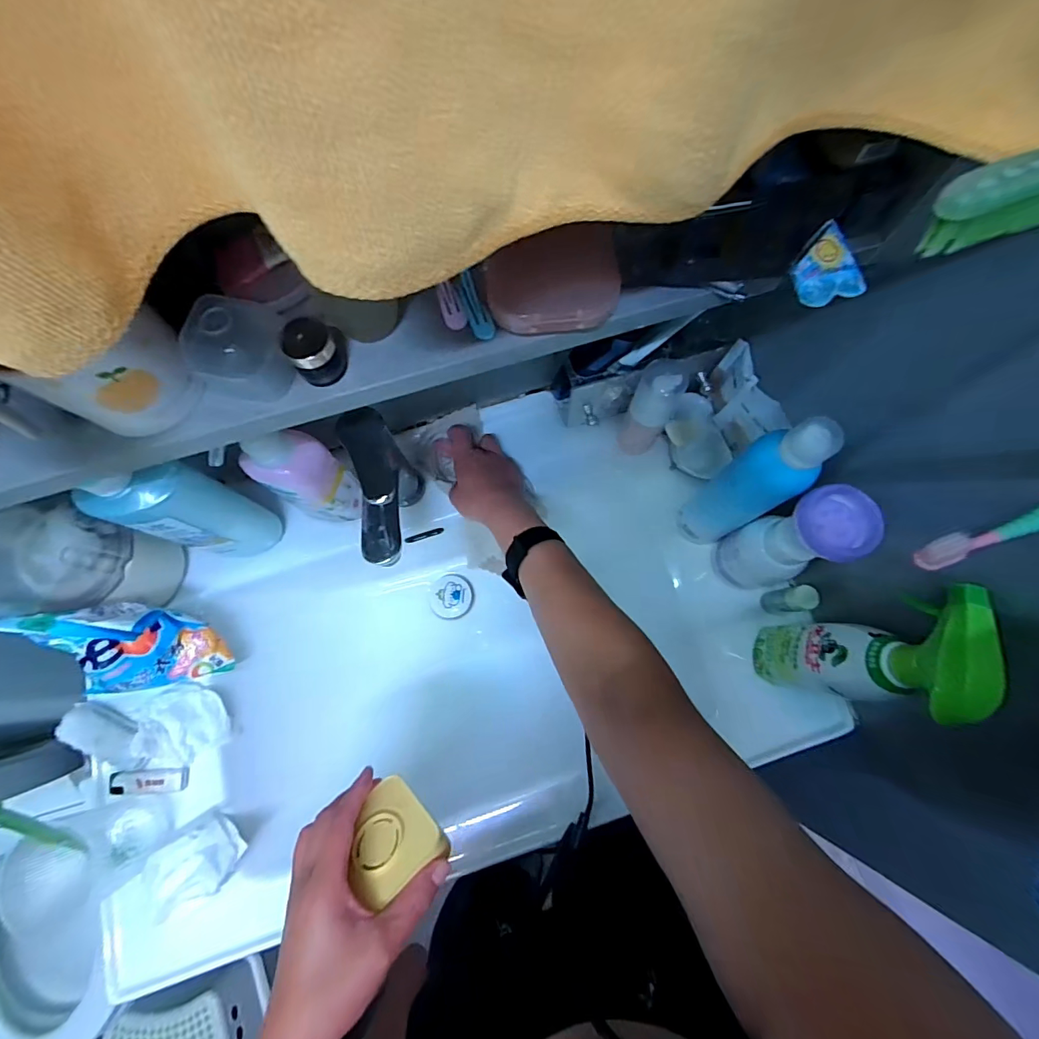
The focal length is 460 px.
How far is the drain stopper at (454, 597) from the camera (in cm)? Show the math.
Opposite edges: (452, 573), (452, 620)
True size ≈ 7.0 cm
Apparent size = 620 − 573 = 47 px
Distance = focal length × true size ÷ apparent size = 460 × 7.0 ÷ 47 = 68.5 cm
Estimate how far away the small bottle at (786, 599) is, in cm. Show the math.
Opposite edges: (760, 601), (820, 598)
True size ≈ 6.7 cm
Apparent size = √((820 − 760)² + (601 − 598)²) = 60 px
Distance = focal length × true size ÷ apparent size = 460 × 6.7 ÷ 60 = 51.4 cm
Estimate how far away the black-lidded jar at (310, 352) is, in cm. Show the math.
Opposite edges: (314, 317), (314, 386)
True size ≈ 4.0 cm
Apparent size = 386 − 317 = 69 px
Distance = focal length × true size ÷ apparent size = 460 × 4.0 ÷ 69 = 26.7 cm
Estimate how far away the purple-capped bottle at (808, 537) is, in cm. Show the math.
Opposite edges: (713, 566), (880, 509)
True size ≈ 17.8 cm
Apparent size = √((880 − 713)² + (566 − 509)²) = 176 px
Distance = focal length × true size ÷ apparent size = 460 × 17.8 ÷ 176 = 46.5 cm
